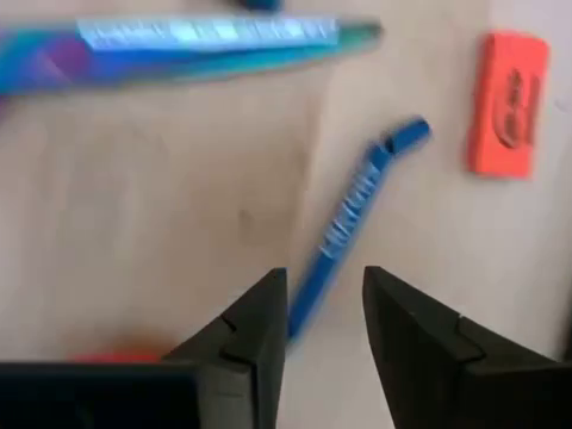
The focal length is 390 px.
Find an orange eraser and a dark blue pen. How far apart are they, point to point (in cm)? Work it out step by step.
Orange eraser: pixel (509, 106), depth ≈ 12.6 cm
Dark blue pen: pixel (350, 215), depth ≈ 12.5 cm
Gap across the image ≈ 6.4 cm
Depth gap = 12.6 - 12.5 = 0.1 cm
Total distance = √(gap across the image² + depth gap²) = √(6.4² + 0.1²) = 6.4 cm
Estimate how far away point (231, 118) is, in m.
0.12
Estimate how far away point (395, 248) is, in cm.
13.1
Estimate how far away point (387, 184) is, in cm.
12.9
